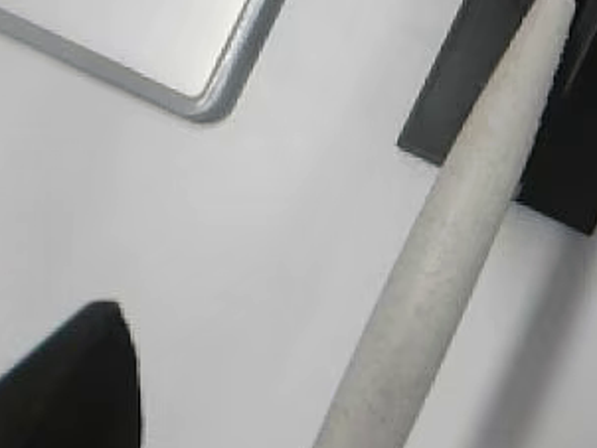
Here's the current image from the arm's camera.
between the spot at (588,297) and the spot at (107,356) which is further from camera That would be the spot at (588,297).
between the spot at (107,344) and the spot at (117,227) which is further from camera That would be the spot at (117,227).
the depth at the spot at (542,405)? The camera is 0.346 meters from the spot at (542,405).
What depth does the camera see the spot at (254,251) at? 0.370 meters from the camera.
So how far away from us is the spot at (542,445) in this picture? About 0.346 meters.
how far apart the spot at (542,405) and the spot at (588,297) My estimate is 0.042 meters.
